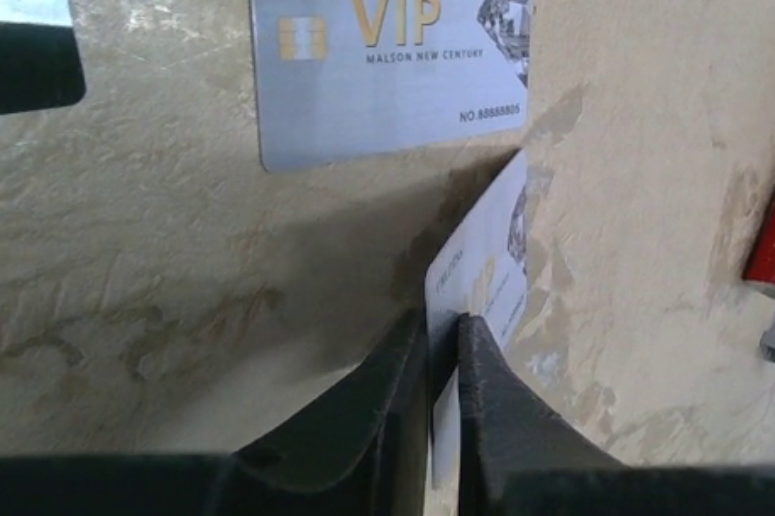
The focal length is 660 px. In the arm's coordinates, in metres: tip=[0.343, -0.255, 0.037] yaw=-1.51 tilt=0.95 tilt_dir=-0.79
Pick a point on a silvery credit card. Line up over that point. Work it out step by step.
Silvery credit card: at (391, 14)
Spot straight below the gripper: (372, 294)
Offset right in the image: about 0.006 m
Offset up in the image: about 0.067 m
Image right, in the arm's axes = (cos(yaw), sin(yaw)) = (cos(-1.51), sin(-1.51)) = (0.061, -0.998)
Image up, in the arm's axes = (-sin(yaw), cos(yaw)) = (0.998, 0.061)
Move = offset right * image right + offset up * image up = 0.006 * (0.061, -0.998) + 0.067 * (0.998, 0.061) = (0.067, -0.002) m
New position = tip + move = (0.343, -0.255) + (0.067, -0.002) = (0.410, -0.257) m
Distance to move = sqrt(0.067^2 + (-0.002)^2) = 0.067 m
Lined up to begin with (within 0.02 m)? 0.067 >= 0.02, so no
